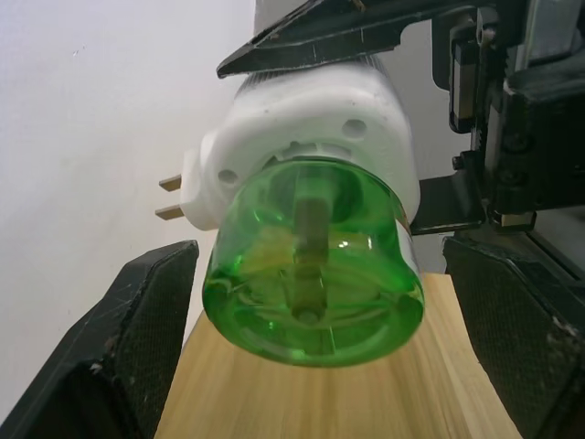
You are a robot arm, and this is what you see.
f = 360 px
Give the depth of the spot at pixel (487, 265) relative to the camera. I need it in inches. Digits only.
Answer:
3.2
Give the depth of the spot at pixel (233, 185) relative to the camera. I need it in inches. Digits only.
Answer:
4.0
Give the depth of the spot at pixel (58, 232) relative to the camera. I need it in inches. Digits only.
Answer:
6.7
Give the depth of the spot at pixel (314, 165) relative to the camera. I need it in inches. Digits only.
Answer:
3.4
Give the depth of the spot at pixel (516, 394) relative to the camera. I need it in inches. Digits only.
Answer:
2.7
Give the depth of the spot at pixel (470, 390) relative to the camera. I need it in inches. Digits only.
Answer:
11.1
